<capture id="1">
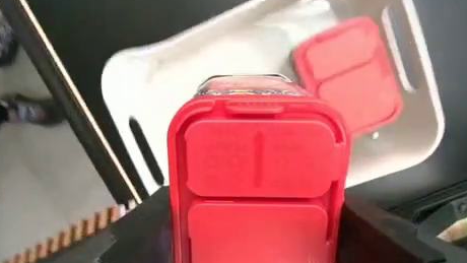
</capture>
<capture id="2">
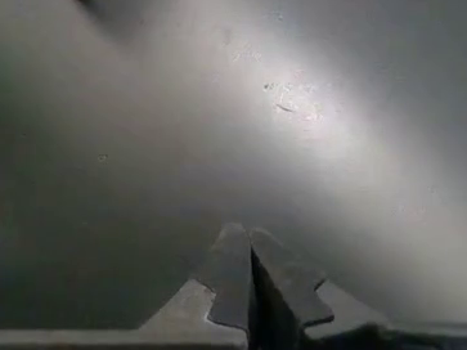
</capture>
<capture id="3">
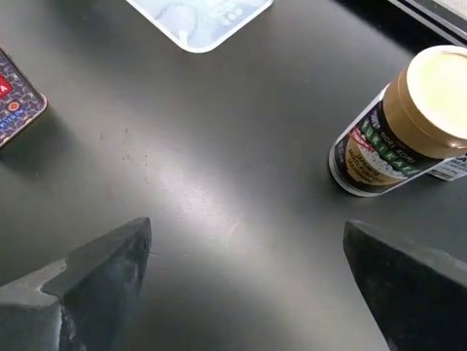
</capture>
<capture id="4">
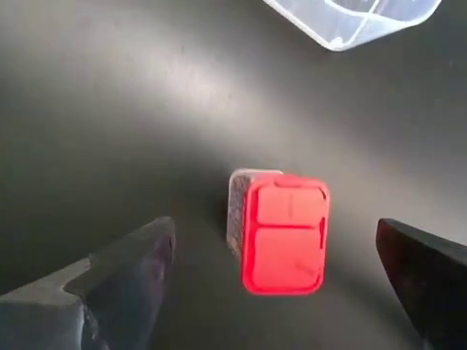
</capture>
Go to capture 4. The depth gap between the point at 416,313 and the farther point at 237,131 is 160 mm.
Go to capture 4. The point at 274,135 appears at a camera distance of 248 mm.
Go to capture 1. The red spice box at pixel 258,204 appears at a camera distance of 87 mm.
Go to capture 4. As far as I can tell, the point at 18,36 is 219 mm from the camera.
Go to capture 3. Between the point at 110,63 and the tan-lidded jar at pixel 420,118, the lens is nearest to the tan-lidded jar at pixel 420,118.
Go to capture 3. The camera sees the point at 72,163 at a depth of 244 mm.
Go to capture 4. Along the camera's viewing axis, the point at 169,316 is 246 mm out.
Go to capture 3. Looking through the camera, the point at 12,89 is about 220 mm away.
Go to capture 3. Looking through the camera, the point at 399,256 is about 81 mm away.
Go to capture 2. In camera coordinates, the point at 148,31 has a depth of 254 mm.
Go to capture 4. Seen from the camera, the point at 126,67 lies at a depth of 229 mm.
